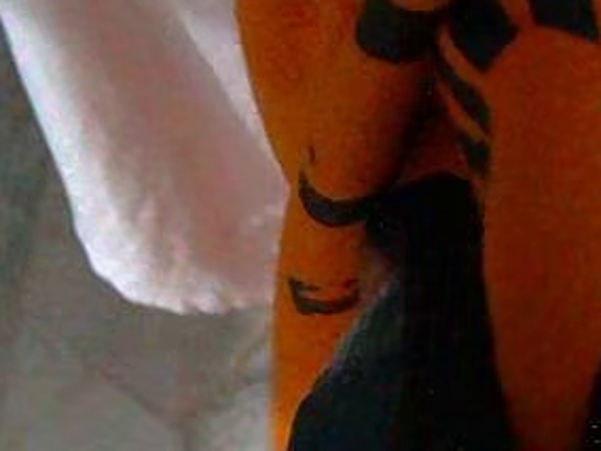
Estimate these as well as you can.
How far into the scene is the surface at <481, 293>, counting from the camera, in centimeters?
It's about 6.2 centimeters away.

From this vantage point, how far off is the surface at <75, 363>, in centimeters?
78.7 centimeters.

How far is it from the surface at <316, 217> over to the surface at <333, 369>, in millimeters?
They're about 29 millimeters apart.

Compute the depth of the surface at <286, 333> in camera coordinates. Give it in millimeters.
Roughly 112 millimeters from the viewpoint.

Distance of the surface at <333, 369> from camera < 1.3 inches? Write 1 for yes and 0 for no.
0

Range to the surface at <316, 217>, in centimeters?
Somewhere near 9.0 centimeters.

